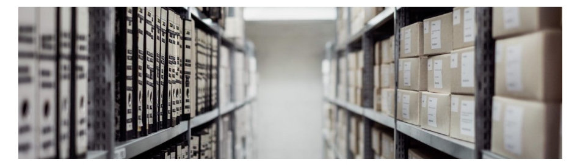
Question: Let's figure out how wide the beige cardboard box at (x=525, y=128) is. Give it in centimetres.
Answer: 27.0 centimetres.

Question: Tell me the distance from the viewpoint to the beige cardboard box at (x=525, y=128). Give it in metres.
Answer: 2.281 metres.

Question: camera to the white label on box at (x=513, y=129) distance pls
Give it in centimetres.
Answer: 233.9 centimetres.

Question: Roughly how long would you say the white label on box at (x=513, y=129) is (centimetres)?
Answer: 18.8 centimetres.

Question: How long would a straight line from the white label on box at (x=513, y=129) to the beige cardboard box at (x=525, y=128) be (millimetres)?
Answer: 63 millimetres.

